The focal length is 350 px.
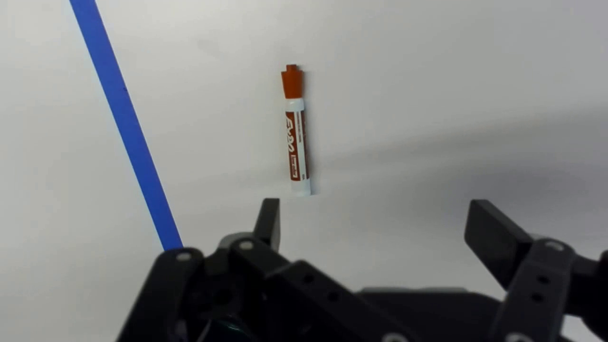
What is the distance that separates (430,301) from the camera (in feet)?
0.302

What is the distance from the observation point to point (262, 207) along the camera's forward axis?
146 mm

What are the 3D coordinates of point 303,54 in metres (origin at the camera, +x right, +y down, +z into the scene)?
(-0.002, -0.101, 0.299)

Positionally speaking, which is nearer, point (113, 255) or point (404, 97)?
point (404, 97)

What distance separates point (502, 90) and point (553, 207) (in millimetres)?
123

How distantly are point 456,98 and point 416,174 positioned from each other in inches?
2.96

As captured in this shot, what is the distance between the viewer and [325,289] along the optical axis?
88 millimetres

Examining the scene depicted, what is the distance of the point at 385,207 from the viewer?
1.116 ft

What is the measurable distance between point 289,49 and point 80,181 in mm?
260

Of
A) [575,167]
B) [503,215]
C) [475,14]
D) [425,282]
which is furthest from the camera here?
[425,282]

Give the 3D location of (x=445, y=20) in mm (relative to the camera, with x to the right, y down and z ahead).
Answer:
(110, -121, 277)

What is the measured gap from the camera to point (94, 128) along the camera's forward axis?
0.345 metres

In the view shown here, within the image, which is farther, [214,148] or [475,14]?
[214,148]

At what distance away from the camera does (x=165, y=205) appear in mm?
367

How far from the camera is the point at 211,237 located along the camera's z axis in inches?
14.72

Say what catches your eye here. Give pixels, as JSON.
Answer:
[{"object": "teal glint", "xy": [232, 326]}]

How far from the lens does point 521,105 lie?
0.293 m

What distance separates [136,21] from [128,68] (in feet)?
0.139
